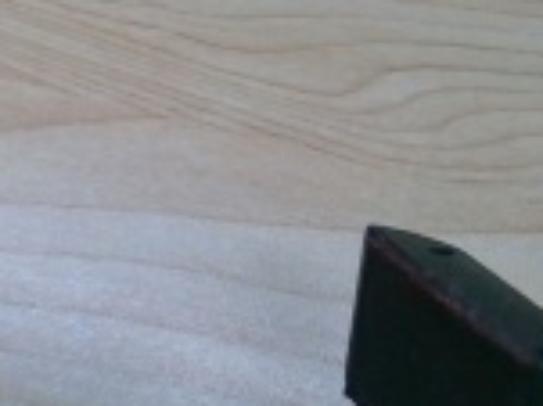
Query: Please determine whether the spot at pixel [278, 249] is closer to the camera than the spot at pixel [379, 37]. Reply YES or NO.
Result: YES
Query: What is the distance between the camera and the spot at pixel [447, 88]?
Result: 0.165 m
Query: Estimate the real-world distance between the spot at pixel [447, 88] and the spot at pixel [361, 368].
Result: 0.072 m
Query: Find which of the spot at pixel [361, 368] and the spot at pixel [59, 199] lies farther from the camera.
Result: The spot at pixel [59, 199]
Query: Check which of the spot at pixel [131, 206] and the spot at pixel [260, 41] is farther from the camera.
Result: The spot at pixel [260, 41]
